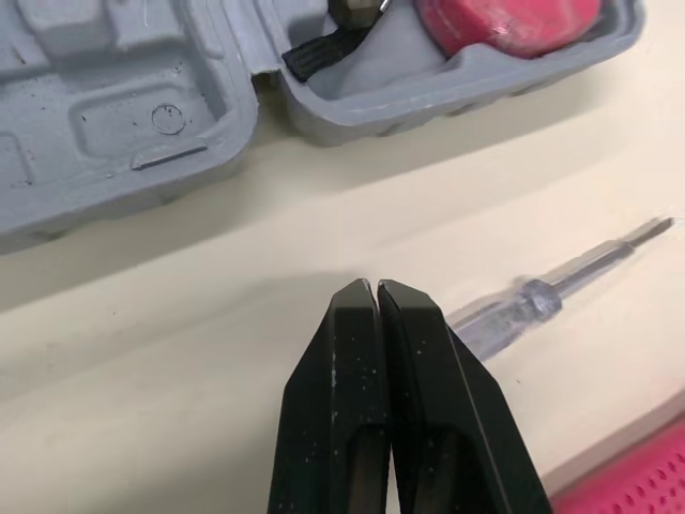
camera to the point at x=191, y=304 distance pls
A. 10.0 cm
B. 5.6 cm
A
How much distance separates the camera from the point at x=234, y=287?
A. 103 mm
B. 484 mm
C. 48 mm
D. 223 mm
A
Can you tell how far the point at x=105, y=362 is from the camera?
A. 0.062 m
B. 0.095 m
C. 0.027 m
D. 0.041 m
B
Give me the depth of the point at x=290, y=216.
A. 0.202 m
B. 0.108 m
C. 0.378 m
B
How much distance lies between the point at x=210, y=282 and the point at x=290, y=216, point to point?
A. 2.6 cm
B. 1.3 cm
A
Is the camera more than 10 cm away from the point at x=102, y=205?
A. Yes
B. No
B
